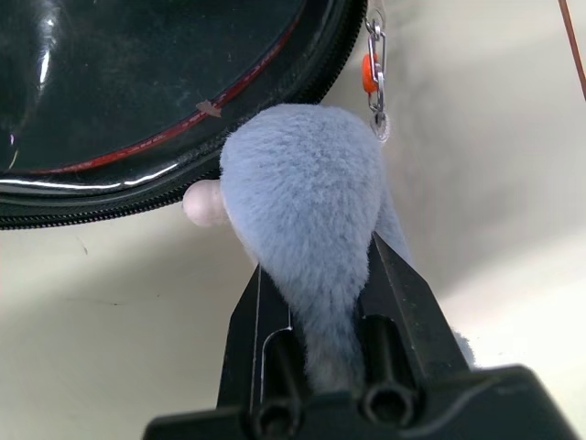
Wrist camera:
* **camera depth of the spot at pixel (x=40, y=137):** 114 millimetres
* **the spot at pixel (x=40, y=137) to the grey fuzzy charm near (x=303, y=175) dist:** 94 millimetres
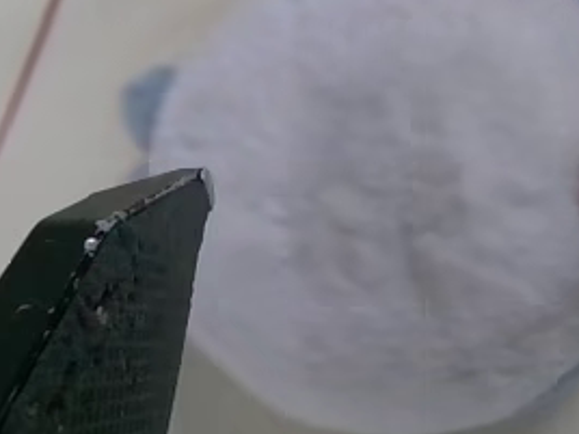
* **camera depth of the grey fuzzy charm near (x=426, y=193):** 118 millimetres
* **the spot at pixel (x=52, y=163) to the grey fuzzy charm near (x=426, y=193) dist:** 109 millimetres
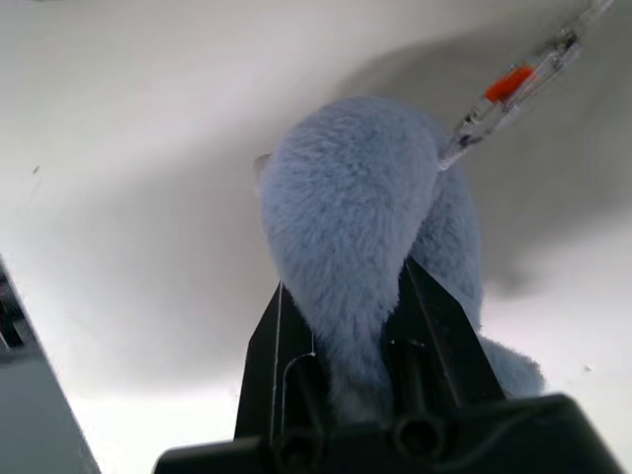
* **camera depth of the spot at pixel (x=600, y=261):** 126 millimetres
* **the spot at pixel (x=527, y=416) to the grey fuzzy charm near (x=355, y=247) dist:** 33 millimetres
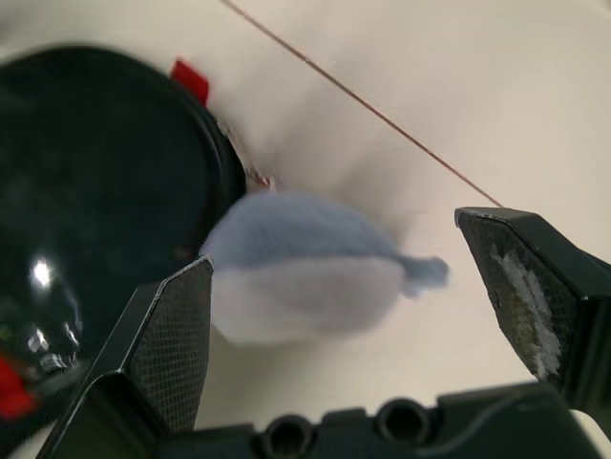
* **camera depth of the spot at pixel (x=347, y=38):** 263 millimetres
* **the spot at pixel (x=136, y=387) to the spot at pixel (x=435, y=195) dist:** 223 millimetres
